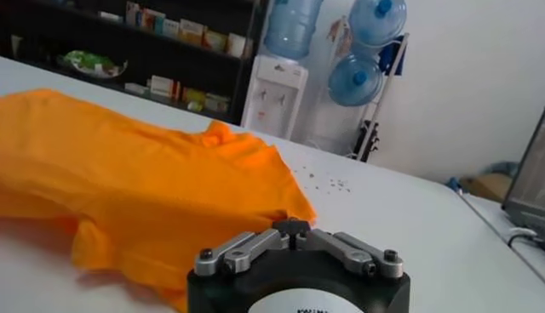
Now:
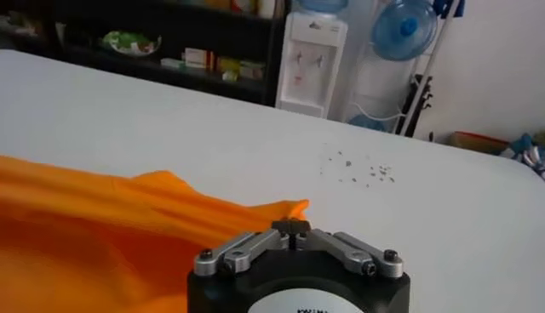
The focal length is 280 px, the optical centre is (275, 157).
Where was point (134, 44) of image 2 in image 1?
[98, 65]
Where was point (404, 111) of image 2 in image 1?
[356, 151]
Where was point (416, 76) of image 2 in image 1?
[366, 122]
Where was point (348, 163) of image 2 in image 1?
[311, 175]
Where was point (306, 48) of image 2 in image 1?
[270, 86]
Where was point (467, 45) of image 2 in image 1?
[406, 99]
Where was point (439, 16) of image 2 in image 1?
[384, 73]
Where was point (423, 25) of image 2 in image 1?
[371, 78]
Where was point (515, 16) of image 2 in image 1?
[440, 81]
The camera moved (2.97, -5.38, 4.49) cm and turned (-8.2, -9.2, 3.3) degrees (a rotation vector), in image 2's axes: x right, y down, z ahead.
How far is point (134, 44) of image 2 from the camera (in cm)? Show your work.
Same point in image 1: (98, 65)
Lens distortion: small
With the camera's turn undone = (98, 65) rotated by (8.2, 9.2, -3.3) degrees = (142, 37)
Shift in x = 142 - 134 = 8 px, too small to triangulate
Depth ≈ 170.2 cm
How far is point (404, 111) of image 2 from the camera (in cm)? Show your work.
Same point in image 1: (356, 151)
Lens distortion: small
With the camera's turn undone = (356, 151) rotated by (8.2, 9.2, -3.3) degrees = (408, 102)
Shift in y = 102 - 111 = -9 px, too small to triangulate
Depth ≈ 170.3 cm
